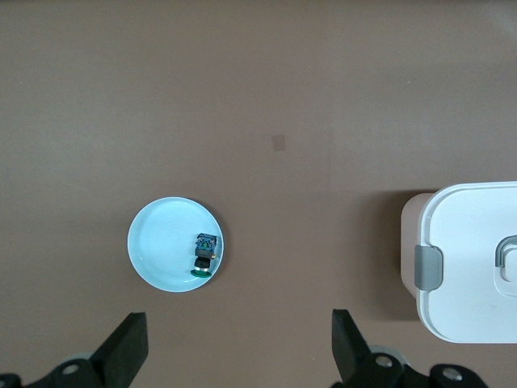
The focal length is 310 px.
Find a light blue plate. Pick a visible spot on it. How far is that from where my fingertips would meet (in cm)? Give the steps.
Where the fingertips would meet: pixel (241, 315), depth ≈ 16.4 cm
Light blue plate: pixel (166, 228), depth ≈ 60.9 cm
Ahead = object depth - fingertip depth = 60.9 - 16.4 = 44.5 cm
Right of the fingertips ≈ -17.5 cm
Down from the fingertips ≈ -0.2 cm
Straight-line distance = √(ahead² + right² + down²) = √(44.5² + (-17.5)² + (-0.2)²) = 47.8 cm
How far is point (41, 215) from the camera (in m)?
0.616
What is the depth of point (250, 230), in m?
0.607
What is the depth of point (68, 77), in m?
0.590
